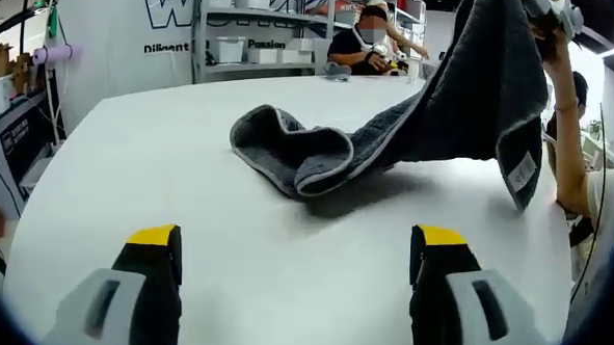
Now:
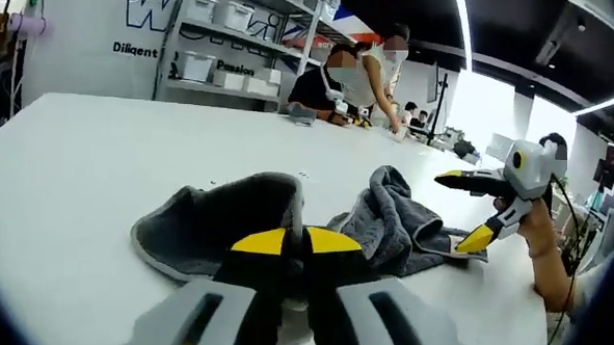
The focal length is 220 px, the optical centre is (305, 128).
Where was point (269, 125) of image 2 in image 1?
[312, 85]
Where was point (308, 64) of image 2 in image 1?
[335, 28]
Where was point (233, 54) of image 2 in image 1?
[261, 32]
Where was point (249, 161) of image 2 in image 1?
[304, 108]
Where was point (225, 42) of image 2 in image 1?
[252, 22]
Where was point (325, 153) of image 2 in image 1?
[364, 98]
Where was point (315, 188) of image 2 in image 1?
[358, 119]
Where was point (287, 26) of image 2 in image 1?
out of view
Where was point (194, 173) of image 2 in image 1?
hidden
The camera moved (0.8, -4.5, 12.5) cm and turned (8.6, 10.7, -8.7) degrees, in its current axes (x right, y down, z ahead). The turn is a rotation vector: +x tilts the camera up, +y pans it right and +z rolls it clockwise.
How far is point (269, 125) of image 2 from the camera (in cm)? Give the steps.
Same point in image 1: (312, 85)
Lens distortion: small
Corrected for the turn = (312, 85) rotated by (-8.6, -10.7, 8.7) degrees = (275, 117)
Disparity in y = 117 - 125 = -8 px, too small to triangulate
Depth by eye ~ 85.1 cm
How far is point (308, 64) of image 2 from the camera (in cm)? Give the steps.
Same point in image 1: (335, 28)
Lens distortion: too large to triangulate
Depth by eye ~ 342.1 cm
